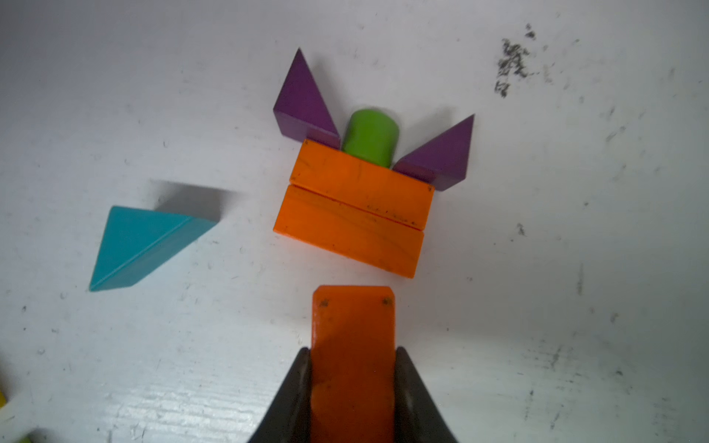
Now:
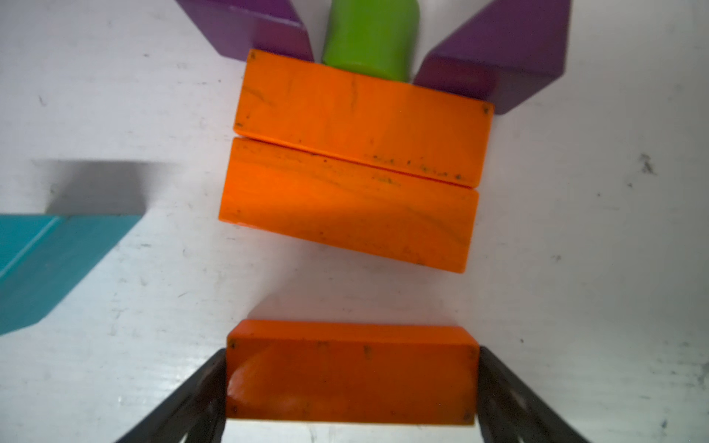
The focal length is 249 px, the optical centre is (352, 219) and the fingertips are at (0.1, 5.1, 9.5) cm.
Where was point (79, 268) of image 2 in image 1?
[173, 252]
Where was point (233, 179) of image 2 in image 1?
[285, 208]
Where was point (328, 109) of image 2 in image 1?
[345, 176]
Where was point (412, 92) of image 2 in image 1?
[391, 174]
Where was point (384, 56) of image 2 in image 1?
[377, 153]
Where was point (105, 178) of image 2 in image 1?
[196, 197]
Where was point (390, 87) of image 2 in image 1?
[379, 170]
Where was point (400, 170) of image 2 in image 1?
[381, 215]
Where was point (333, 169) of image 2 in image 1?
[344, 209]
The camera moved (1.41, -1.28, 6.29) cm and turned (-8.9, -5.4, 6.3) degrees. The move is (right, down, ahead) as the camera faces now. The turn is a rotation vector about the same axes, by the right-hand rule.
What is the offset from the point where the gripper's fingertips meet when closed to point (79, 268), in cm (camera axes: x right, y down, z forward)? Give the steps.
Match in image 1: (173, 252)
Lens distortion: small
Corrected for the turn = (173, 252) rotated by (8.9, 5.4, -6.3) degrees = (211, 229)
Shift in x = 211 − 79 = 132 px
Pixels from centre = 211 − 352 = -141 px
Depth = (focal length × move right − pixels from centre × move ahead) ÷ shift = (249 × 1.41 − (-141) × 6.29) ÷ 132 = (351.09 − (-886.89)) ÷ 132 = 1237.98 ÷ 132 = 9.4 cm
Right of the camera = (x − centre x) × depth ÷ focal length = (79 − 352) × 9.4 ÷ 249 = -10.3 cm
Down from the camera = (y − centre y) × depth ÷ focal length = (268 − 219) × 9.4 ÷ 249 = 1.8 cm
From the fingertips = (right, down, depth) − fingertips = (-10.3, 1.8, 9.4) − (0.1, 5.1, 9.5) = (-10.4, -3.3, -0.1) cm
Would the fingertips close on that exact spot? no
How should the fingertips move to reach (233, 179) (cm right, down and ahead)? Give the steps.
Match in image 1: (285, 208)
Lens distortion: small
Corrected for the turn = (285, 208) rotated by (8.9, 5.4, -6.3) degrees = (306, 176)
Shift in x = 306 − 233 = 73 px
Pixels from centre = 306 − 352 = -46 px
Depth = (focal length × move right − pixels from centre × move ahead) ÷ shift = (249 × 1.41 − (-46) × 6.29) ÷ 73 = (351.09 − (-289.34)) ÷ 73 = 640.43 ÷ 73 = 8.8 cm
Right of the camera = (x − centre x) × depth ÷ focal length = (233 − 352) × 8.8 ÷ 249 = -4.2 cm
Down from the camera = (y − centre y) × depth ÷ focal length = (179 − 219) × 8.8 ÷ 249 = -1.4 cm
From the fingertips = (right, down, depth) − fingertips = (-4.2, -1.4, 8.8) − (0.1, 5.1, 9.5) = (-4.3, -6.5, -0.7) cm
Would the fingertips close on that exact spot? no
